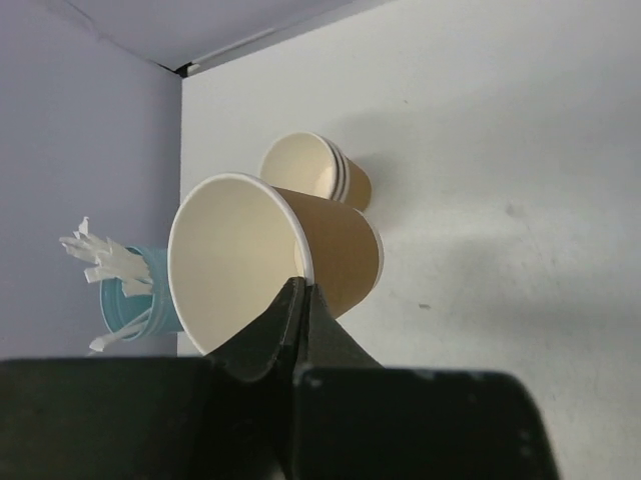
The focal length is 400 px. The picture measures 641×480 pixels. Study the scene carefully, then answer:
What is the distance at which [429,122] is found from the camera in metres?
0.42

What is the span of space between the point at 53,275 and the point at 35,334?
7.5 centimetres

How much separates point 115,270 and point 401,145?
323 mm

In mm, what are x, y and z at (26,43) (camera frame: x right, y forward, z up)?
(-367, 490, 253)

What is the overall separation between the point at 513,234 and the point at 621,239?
8.4 cm

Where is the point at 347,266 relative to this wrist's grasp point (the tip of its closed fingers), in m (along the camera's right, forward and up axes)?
(0.018, 0.027, 0.007)

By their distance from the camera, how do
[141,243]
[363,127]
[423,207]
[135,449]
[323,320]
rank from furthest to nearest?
[141,243] → [363,127] → [423,207] → [323,320] → [135,449]

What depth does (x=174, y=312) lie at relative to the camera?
44.0cm

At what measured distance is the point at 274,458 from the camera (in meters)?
0.07

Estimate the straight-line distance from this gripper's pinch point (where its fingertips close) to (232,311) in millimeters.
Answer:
67

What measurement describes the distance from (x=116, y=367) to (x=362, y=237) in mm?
172

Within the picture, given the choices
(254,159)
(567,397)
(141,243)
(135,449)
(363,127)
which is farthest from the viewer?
(141,243)

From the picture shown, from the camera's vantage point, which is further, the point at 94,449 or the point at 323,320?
the point at 323,320

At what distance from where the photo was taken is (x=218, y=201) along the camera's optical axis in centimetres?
18.3

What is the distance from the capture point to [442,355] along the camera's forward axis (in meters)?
0.40

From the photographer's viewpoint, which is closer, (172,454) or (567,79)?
(172,454)

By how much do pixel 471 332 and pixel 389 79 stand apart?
29.4cm

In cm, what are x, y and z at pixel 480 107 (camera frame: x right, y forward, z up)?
(16.4, 39.7, 13.9)

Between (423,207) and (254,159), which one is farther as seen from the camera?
(254,159)

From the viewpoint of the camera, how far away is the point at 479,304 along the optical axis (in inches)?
15.22

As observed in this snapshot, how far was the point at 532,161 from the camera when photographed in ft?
1.21

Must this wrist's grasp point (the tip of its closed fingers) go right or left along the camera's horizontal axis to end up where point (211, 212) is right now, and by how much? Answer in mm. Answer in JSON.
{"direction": "left", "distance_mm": 46}

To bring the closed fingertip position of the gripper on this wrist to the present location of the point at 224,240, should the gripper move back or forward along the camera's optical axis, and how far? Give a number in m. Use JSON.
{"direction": "forward", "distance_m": 0.053}

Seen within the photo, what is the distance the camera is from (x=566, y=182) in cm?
35.3

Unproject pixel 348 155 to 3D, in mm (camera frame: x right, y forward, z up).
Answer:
(36, 475, 107)

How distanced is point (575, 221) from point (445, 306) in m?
0.14

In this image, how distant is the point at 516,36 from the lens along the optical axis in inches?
15.09
